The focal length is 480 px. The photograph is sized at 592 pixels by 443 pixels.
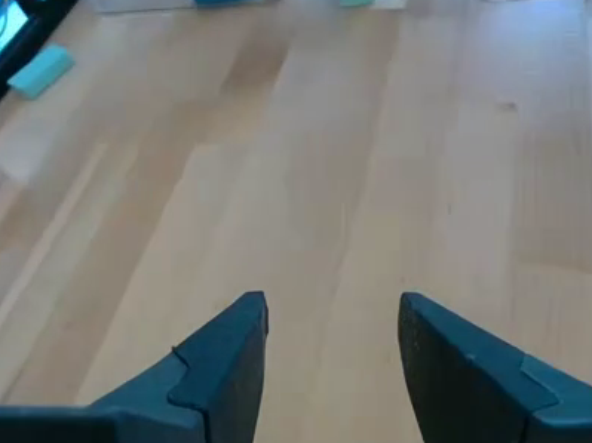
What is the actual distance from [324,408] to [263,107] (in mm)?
248

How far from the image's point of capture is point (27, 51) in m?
0.517

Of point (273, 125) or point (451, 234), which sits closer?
point (451, 234)

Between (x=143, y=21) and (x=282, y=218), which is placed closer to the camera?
(x=282, y=218)

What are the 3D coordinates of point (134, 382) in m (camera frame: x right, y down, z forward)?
(-0.023, 0.023, 0.065)

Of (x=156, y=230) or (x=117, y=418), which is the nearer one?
(x=117, y=418)

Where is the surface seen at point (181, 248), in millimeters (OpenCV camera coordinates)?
(-80, 19, 333)

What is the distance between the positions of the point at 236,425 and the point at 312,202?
26.2 centimetres

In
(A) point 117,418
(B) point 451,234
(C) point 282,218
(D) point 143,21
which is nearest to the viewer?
(A) point 117,418

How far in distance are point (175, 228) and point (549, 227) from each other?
9.64 inches

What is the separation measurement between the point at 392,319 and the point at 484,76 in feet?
0.704

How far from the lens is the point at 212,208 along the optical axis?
0.349 m

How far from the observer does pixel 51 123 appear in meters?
0.447

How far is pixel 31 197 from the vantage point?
0.393 m

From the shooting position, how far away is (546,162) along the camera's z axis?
31.8cm

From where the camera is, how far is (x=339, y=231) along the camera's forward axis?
0.317 m

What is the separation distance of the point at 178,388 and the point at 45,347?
29.2cm

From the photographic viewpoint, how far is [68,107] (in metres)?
0.456

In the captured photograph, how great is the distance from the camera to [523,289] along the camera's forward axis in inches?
10.68

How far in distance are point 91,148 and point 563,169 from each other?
36.5 centimetres

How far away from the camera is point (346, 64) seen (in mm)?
414

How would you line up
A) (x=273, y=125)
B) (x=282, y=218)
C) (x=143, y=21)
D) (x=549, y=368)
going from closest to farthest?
(x=549, y=368) < (x=282, y=218) < (x=273, y=125) < (x=143, y=21)

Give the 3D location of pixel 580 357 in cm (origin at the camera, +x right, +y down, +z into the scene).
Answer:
(14.6, 7.0, 24.5)
